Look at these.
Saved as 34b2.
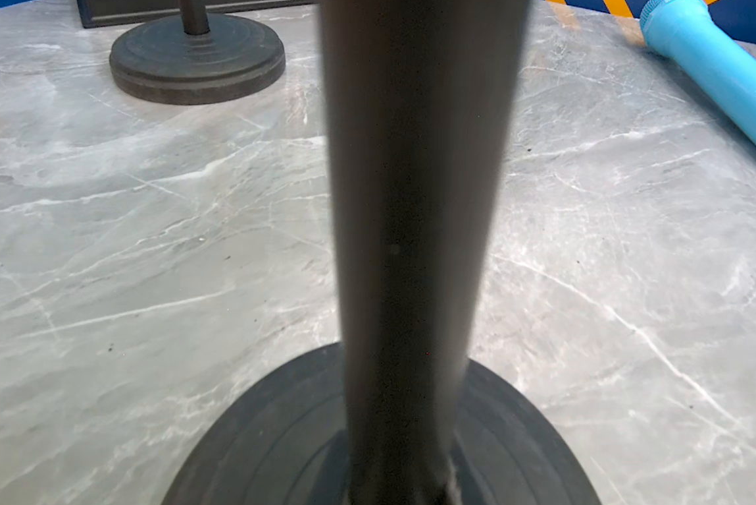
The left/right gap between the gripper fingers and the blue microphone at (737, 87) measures 0.229 m right.
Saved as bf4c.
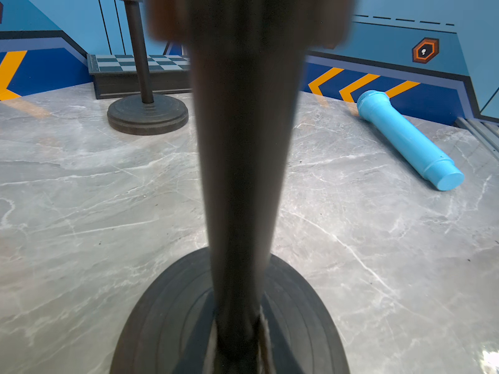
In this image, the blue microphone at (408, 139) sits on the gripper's right.
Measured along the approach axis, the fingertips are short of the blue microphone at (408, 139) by 0.218 m.
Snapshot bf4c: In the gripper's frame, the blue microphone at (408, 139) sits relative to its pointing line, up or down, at 0.010 m up.
